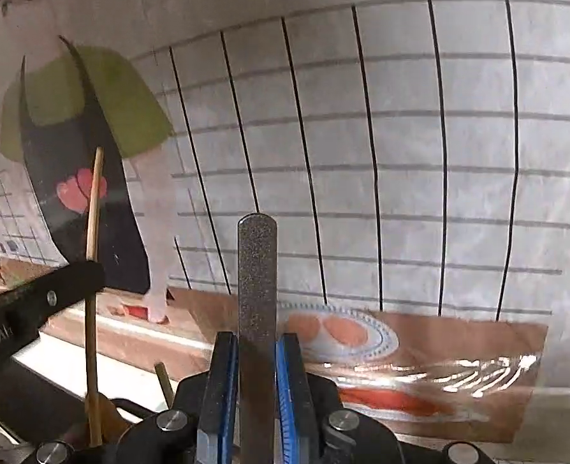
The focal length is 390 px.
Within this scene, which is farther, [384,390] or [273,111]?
[384,390]

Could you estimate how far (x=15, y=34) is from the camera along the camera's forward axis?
27.6 centimetres

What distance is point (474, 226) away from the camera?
0.207m

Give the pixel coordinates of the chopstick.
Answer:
[93,296]

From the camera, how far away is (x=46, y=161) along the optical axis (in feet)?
1.101

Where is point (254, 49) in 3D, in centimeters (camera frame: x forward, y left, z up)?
(21.1, 1.7, 10.6)

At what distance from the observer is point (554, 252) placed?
0.190 m

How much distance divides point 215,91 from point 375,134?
0.336 ft

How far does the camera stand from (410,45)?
0.178 m

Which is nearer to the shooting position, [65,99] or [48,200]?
[65,99]

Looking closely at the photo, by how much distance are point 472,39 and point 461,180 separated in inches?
3.01

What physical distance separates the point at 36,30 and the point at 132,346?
33.9 centimetres

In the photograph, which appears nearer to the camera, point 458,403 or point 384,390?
point 458,403

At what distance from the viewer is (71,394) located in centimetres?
36.9

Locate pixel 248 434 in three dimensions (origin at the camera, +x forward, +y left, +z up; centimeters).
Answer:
(11.4, 1.1, -6.5)

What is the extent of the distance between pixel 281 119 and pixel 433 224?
108 millimetres

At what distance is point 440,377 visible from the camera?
0.835ft

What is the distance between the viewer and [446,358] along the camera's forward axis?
250mm

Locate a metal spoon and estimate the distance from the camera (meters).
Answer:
(257,321), 0.133 meters
